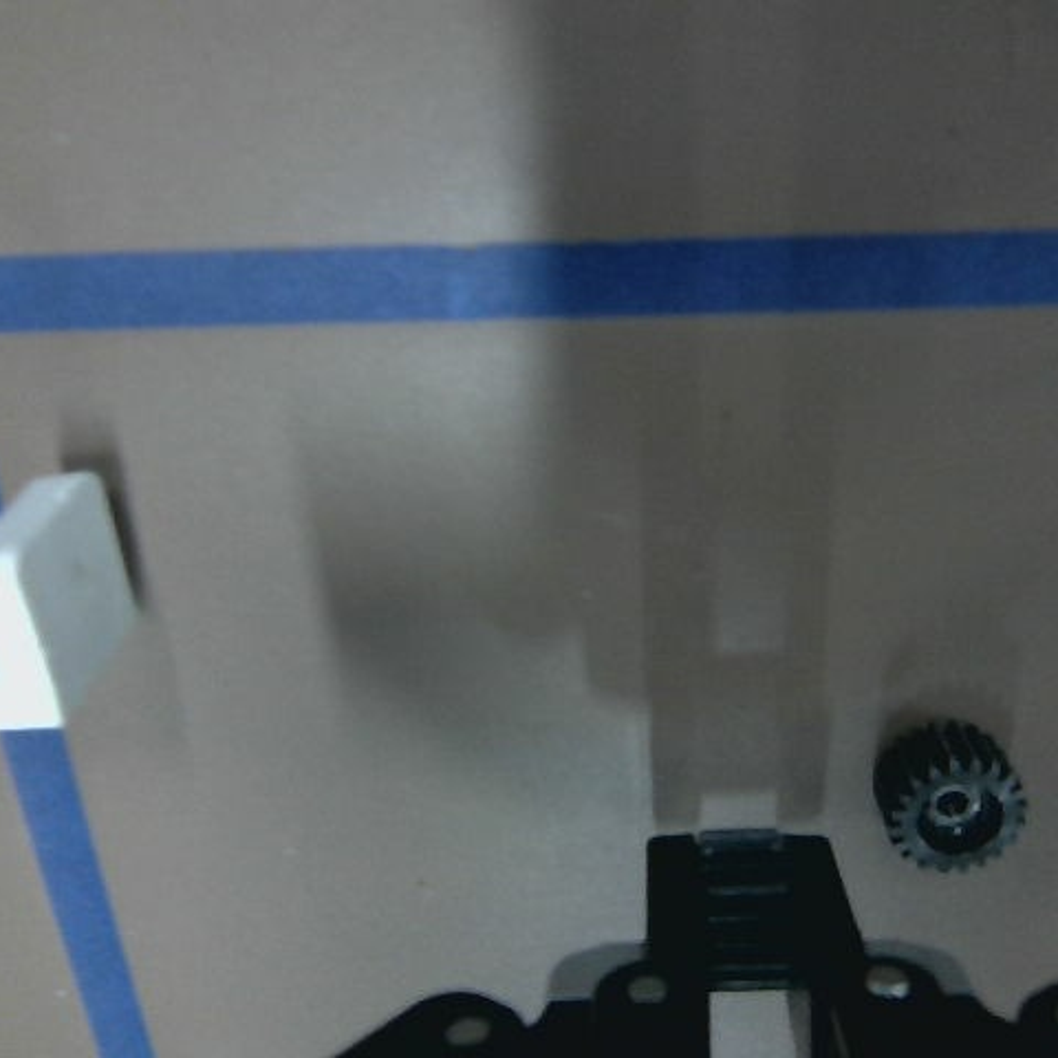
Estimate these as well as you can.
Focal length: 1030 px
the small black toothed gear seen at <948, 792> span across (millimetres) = 21
